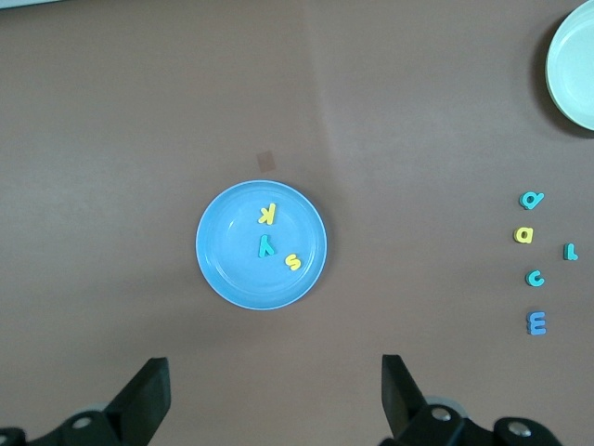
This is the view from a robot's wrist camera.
please estimate depth for the point at (228, 111)
Give it in centimetres. Tell me briefly.
Answer:
Looks like 55.3 cm.
Guess how far the blue plate at (223, 261) is from the lens. Give it in centimetres. Tell me briefly.
Answer:
Somewhere near 56.3 cm.
is the camera less than 30 cm away from the point at (339, 98)
Yes or no?
Answer:
no
What distance is there between the blue plate at (223, 261) and the point at (175, 399)? Give it in centimetres. Answer in a sentence.
Answer:
That's roughly 24.7 cm.
